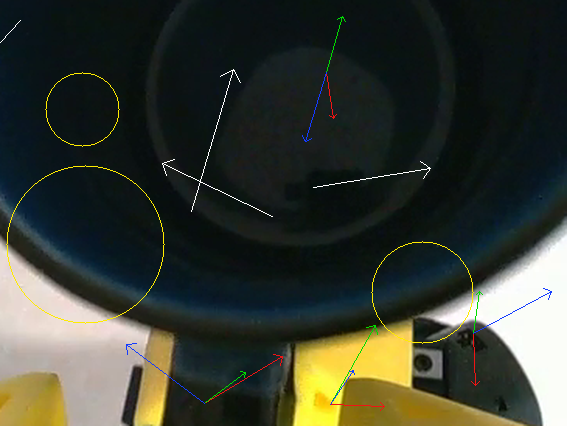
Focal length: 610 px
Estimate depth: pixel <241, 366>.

0.075 m

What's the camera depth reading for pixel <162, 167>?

0.128 m

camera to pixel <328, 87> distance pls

0.128 m

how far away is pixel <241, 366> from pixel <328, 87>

0.071 m

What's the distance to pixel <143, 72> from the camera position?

0.125 m

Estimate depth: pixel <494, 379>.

0.251 m

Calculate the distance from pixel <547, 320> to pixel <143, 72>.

0.733 m

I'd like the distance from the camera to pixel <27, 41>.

0.091 m

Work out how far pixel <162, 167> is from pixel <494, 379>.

0.180 m

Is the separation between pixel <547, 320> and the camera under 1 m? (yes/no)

Yes

